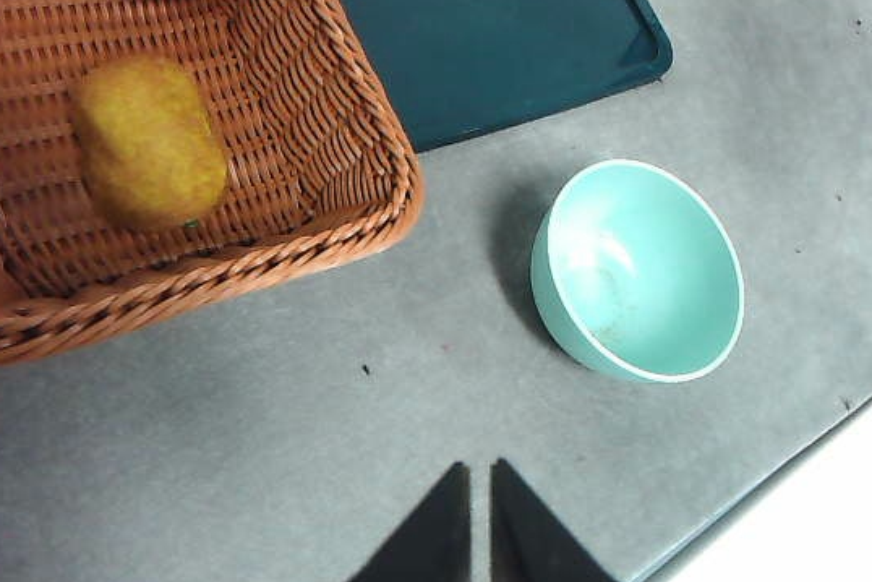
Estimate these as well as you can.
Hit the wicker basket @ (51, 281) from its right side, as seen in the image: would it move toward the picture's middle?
No.
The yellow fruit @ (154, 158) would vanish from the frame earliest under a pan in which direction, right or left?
Right.
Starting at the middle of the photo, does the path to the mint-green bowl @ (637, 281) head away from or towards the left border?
Away from.
